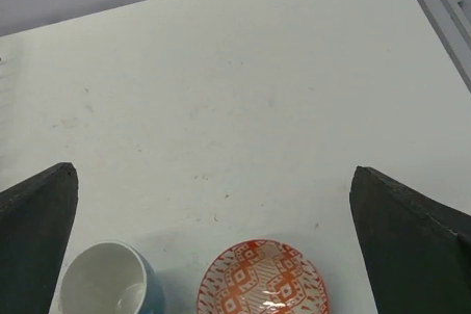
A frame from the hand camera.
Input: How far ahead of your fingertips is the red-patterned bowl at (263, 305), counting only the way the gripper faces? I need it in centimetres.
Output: 6.1 cm.
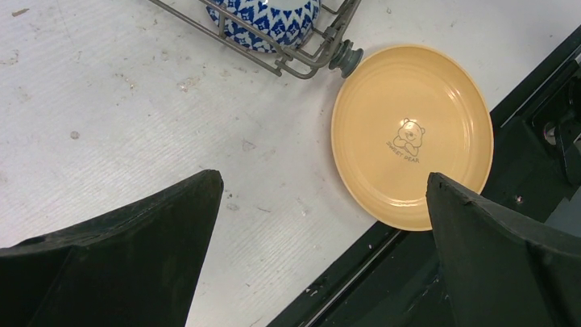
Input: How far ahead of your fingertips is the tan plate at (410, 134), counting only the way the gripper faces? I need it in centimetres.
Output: 17.4 cm.
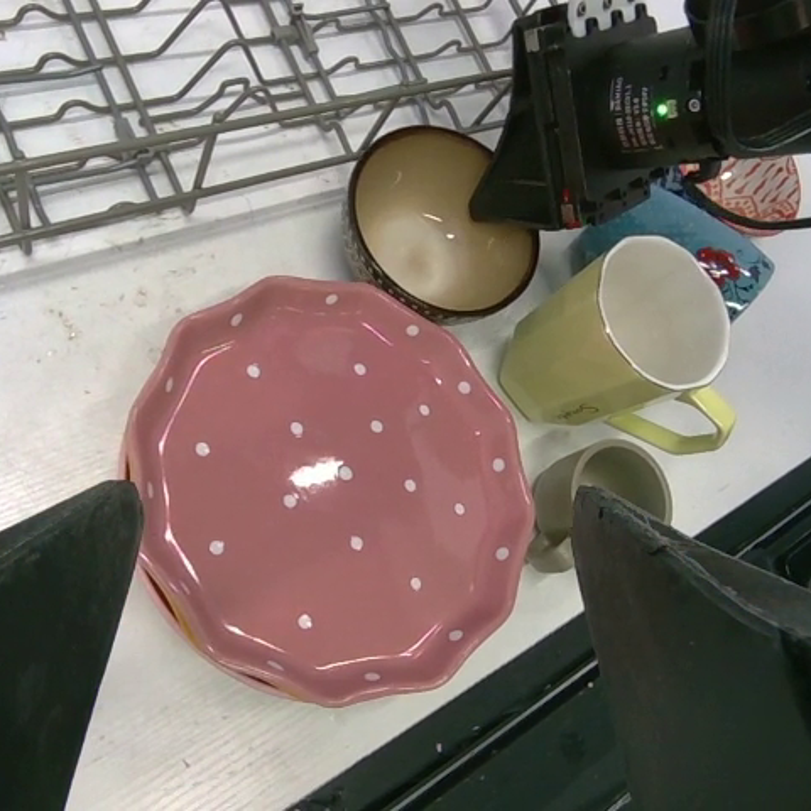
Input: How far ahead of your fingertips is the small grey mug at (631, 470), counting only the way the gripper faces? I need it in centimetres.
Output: 15.9 cm.
